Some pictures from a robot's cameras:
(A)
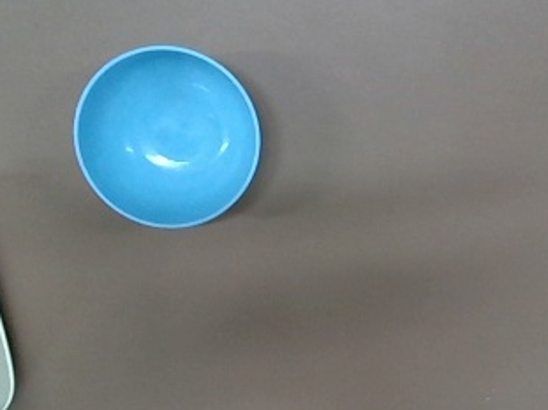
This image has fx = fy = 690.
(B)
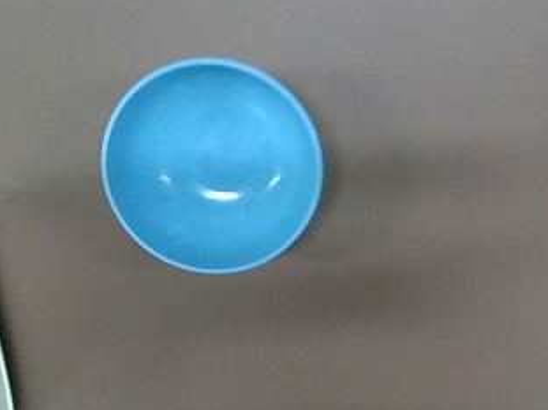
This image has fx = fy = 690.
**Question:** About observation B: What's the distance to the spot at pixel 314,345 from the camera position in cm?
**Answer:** 50.5

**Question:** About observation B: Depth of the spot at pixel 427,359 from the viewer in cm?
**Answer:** 50.1

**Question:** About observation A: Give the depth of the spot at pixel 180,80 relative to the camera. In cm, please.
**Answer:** 53.4

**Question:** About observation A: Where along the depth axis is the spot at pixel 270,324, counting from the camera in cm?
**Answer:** 59.4

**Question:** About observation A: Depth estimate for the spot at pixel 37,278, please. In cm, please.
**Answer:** 59.7

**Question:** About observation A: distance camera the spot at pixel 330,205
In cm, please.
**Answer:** 56.5

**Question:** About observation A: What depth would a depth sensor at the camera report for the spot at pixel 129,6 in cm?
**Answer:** 53.9

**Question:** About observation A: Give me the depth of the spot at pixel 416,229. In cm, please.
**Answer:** 56.5

